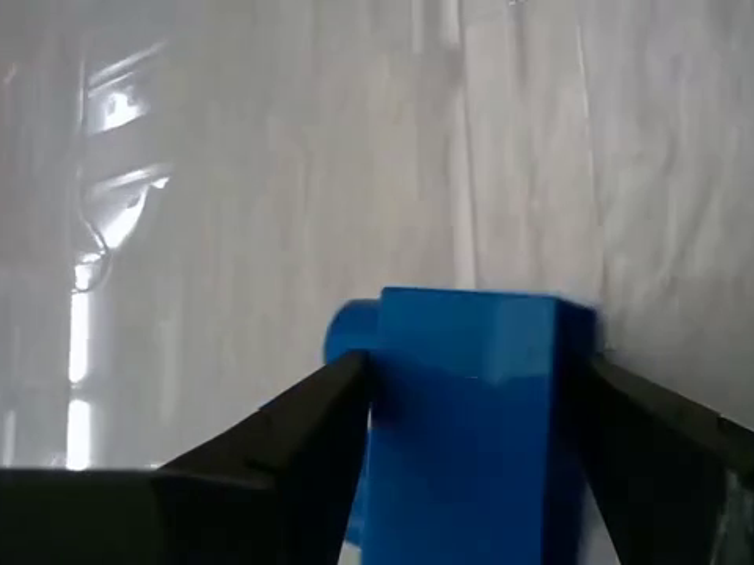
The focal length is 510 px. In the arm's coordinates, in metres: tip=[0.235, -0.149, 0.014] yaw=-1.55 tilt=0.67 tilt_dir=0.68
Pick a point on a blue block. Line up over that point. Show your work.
Blue block: pixel (473, 408)
Going straight down, the gripper lands at: (453, 376)
Error right in the image ≈ 0.006 m
Error up in the image ≈ -0.006 m
Image right, in the arm's axes = (cos(yaw), sin(yaw)) = (cos(-1.55), sin(-1.55)) = (0.021, -1.000)
Image up, in the arm's axes = (-sin(yaw), cos(yaw)) = (1.000, 0.021)
Move = error right · image right + error up · image up = 0.006 · (0.021, -1.000) + (-0.006) · (1.000, 0.021) = (-0.006, -0.006) m
Goal = tip + move = (0.235, -0.149) + (-0.006, -0.006) = (0.229, -0.155) m
Distance to move = √((-0.006)² + (-0.006)²) = 0.008 m
Lined up before moving (within 0.02 m)? 0.008 < 0.02, so yes
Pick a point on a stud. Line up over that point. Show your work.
Stud: pixel (354, 330)
Going straight down, the gripper lands at: (453, 376)
Error right in the image ≈ -0.024 m
Error up in the image ≈ 0.010 m
Image right, in the arm's axes = (cos(yaw), sin(yaw)) = (cos(-1.55), sin(-1.55)) = (0.021, -1.000)
Image up, in the arm's axes = (-sin(yaw), cos(yaw)) = (1.000, 0.021)
Move = error right · image right + error up · image up = -0.024 · (0.021, -1.000) + 0.010 · (1.000, 0.021) = (0.009, 0.024) m
Goal = tip + move = (0.235, -0.149) + (0.009, 0.024) = (0.244, -0.125) m
Distance to move = √(0.009² + 0.024²) = 0.026 m
Lined up before moving (within 0.02 m)? 0.026 ≥ 0.02, so no
